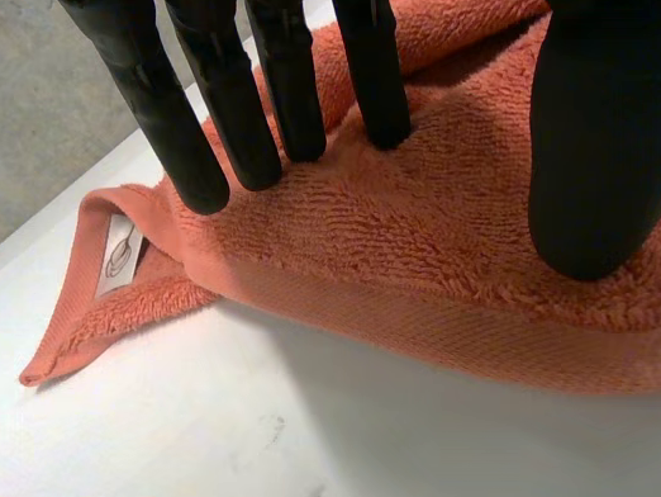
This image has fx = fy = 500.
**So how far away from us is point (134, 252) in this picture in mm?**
268 millimeters.

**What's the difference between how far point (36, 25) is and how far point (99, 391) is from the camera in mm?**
346 millimeters.

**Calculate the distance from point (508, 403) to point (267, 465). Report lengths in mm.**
61 millimeters.

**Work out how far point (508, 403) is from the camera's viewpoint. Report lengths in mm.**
97 millimeters.

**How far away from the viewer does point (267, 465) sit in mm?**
123 millimeters.

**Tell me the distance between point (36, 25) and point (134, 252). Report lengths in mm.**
426 millimeters.

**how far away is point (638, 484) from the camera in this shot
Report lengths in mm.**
75 millimeters.

